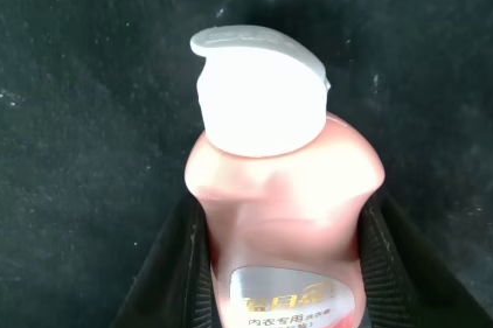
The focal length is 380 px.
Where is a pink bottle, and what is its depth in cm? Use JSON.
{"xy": [285, 174], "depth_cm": 9.3}
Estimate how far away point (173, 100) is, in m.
0.100
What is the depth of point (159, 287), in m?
0.081
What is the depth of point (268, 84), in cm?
8.4
